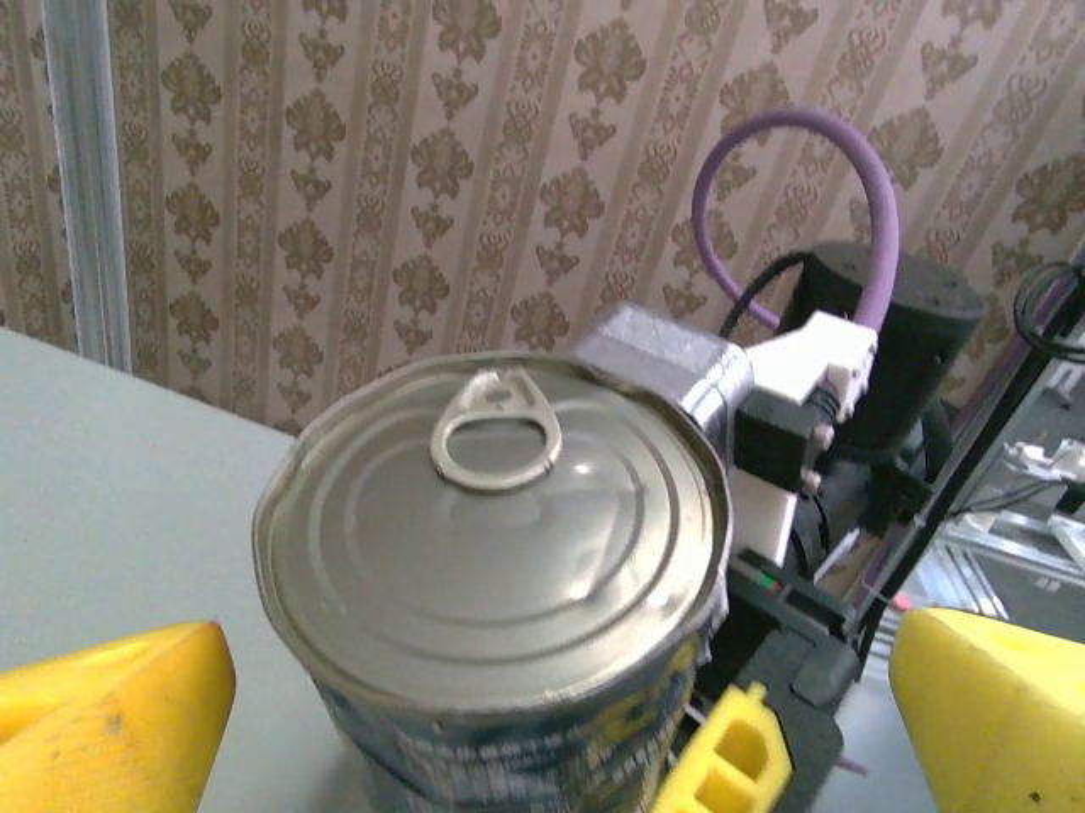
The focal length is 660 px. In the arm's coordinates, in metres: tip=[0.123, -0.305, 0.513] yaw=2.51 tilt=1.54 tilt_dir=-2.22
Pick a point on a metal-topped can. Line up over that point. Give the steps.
Metal-topped can: pixel (492, 537)
Spot straight below the gripper: (560, 648)
Error right in the image ≈ -0.012 m
Error up in the image ≈ 0.008 m
Image right, in the arm's axes = (cos(yaw), sin(yaw)) = (cos(2.51), sin(2.51)) = (-0.807, 0.590)
Image up, in the arm's axes = (-sin(yaw), cos(yaw)) = (-0.590, -0.807)
Move = error right · image right + error up · image up = -0.012 · (-0.807, 0.590) + 0.008 · (-0.590, -0.807) = (0.005, -0.014) m
Target = tip + move = (0.123, -0.305) + (0.005, -0.014) = (0.128, -0.319) m
Distance to move = √(0.005² + (-0.014)²) = 0.015 m
Lined up before moving (within 0.02 m)? 0.015 < 0.02, so yes
